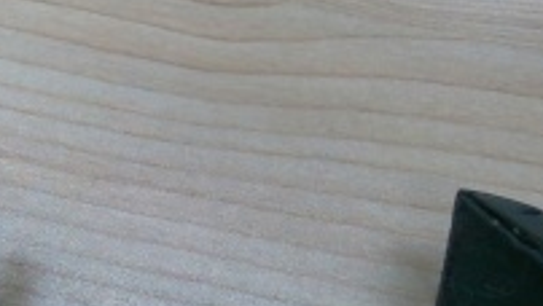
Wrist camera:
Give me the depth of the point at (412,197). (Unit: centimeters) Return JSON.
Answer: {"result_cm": 11.6}
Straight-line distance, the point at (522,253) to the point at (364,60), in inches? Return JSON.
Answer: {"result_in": 2.5}
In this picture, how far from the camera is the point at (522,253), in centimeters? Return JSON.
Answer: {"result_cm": 7.6}
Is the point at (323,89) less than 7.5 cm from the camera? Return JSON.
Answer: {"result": false}
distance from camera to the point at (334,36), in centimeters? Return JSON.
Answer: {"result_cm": 13.3}
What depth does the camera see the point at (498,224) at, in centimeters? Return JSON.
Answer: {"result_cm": 8.1}
